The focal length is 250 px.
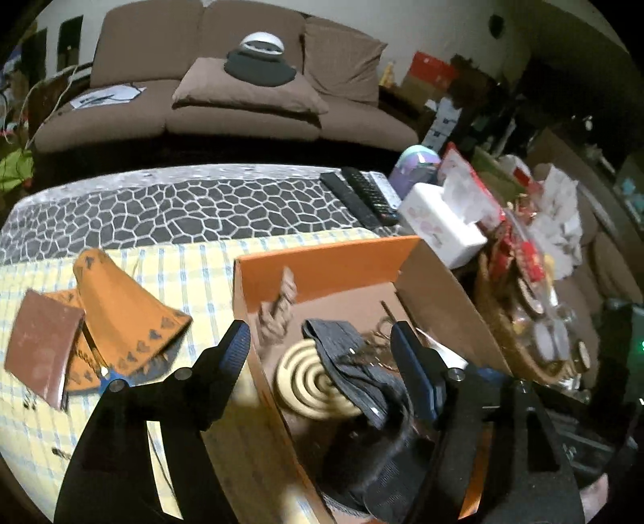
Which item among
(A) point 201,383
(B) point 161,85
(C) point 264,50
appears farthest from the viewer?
(B) point 161,85

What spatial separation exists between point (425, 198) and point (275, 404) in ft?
1.38

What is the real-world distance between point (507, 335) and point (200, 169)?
1.975 ft

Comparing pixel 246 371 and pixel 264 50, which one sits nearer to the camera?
pixel 246 371

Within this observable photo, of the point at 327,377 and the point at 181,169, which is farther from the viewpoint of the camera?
the point at 181,169

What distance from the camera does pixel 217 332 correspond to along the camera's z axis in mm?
242

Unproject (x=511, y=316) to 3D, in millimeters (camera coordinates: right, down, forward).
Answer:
(348, 101, 342)

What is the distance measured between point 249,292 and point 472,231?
0.40m

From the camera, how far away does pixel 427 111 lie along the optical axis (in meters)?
1.19

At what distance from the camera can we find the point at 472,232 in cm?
39.9

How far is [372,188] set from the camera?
52.3cm

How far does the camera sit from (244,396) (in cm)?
20.9

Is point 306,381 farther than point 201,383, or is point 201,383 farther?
point 306,381

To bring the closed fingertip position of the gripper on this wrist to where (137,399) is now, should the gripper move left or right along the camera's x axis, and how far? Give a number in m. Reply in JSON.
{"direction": "left", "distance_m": 0.062}

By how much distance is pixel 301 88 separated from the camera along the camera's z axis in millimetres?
759

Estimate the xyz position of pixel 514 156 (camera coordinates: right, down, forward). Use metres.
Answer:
(1.159, -0.618, 1.037)

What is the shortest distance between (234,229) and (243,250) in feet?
0.15

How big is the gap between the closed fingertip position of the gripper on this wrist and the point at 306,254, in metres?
0.11

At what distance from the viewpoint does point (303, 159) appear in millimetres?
996

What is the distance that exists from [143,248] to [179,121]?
0.64m

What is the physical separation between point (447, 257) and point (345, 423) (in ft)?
1.08

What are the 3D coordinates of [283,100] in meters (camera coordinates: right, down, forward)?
(-0.125, -0.559, 0.738)

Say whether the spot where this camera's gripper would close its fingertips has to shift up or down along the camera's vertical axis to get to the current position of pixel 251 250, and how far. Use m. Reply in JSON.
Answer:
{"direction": "up", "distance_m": 0.048}

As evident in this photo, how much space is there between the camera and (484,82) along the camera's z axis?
54.03 inches

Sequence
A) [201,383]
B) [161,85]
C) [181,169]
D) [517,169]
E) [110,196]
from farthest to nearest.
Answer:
1. [161,85]
2. [517,169]
3. [181,169]
4. [110,196]
5. [201,383]

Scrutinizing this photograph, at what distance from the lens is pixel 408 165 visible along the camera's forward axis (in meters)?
0.54

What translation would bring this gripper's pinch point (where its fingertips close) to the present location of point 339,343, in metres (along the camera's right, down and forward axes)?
(0.019, 0.046, 0.102)
